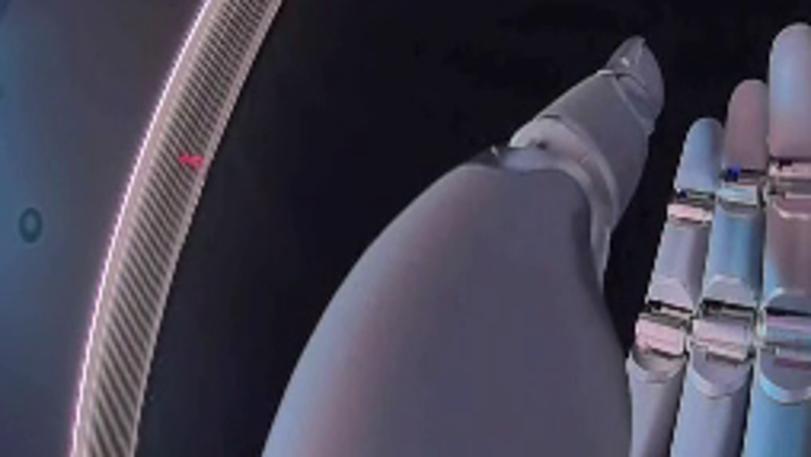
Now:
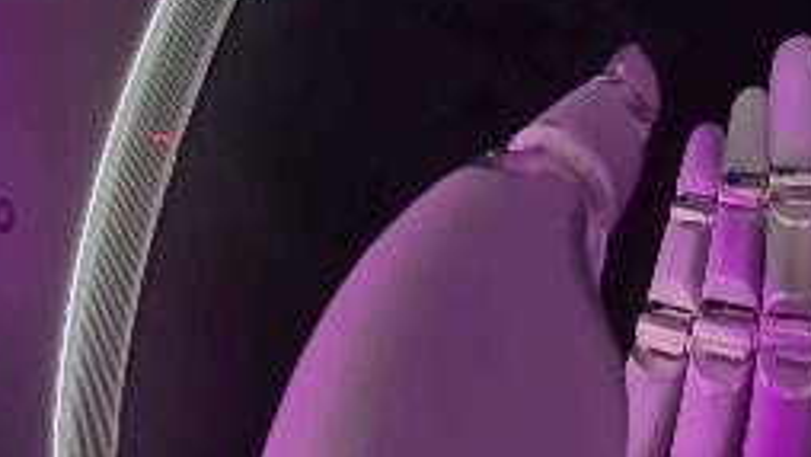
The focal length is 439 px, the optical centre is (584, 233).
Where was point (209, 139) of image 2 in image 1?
[236, 164]
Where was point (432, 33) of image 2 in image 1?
[462, 81]
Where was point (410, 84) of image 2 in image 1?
[439, 131]
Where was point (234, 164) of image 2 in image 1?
[261, 193]
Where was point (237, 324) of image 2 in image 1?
[260, 351]
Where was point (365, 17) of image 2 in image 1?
[396, 59]
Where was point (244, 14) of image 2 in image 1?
[274, 43]
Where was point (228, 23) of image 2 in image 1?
[258, 51]
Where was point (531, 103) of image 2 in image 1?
hidden
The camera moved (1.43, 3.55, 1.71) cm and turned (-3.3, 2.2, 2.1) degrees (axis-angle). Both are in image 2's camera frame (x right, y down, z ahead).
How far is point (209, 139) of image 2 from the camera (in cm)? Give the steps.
Match in image 1: (236, 164)
Lens distortion: too large to triangulate
Depth by eye ≈ 96.7 cm
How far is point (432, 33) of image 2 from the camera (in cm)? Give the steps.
Match in image 1: (462, 81)
Lens distortion: too large to triangulate
Depth by eye ≈ 84.7 cm
